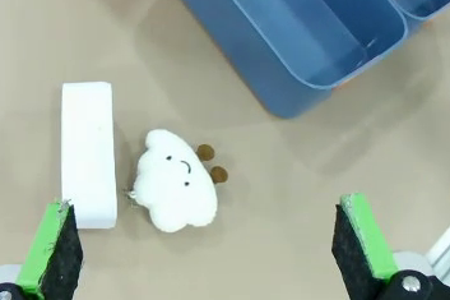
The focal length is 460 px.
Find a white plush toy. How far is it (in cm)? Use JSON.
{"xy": [174, 185], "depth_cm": 43.5}
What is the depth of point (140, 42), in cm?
55.0
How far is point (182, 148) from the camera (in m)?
0.46
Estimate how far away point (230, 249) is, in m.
0.46
